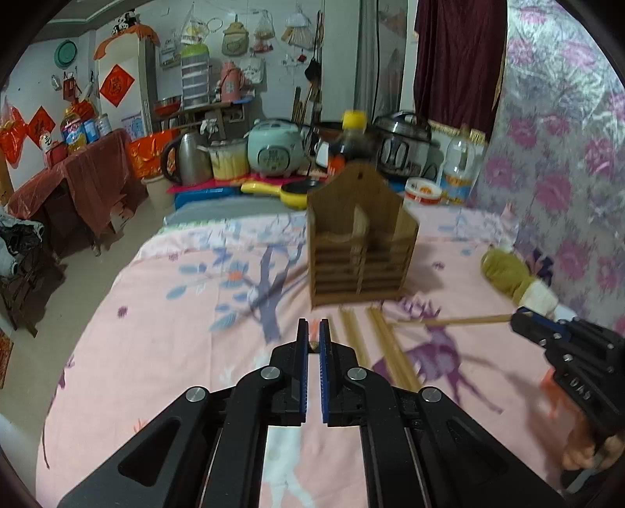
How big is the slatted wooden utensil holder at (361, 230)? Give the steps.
Actual span ≈ 20.0 cm
Edges: (361, 163), (365, 301)
Span in pixels = sqrt((365 - 361)^2 + (301 - 163)^2) = 138 px
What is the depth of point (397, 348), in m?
0.29
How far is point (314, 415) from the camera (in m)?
0.22
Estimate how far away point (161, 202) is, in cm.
160.6
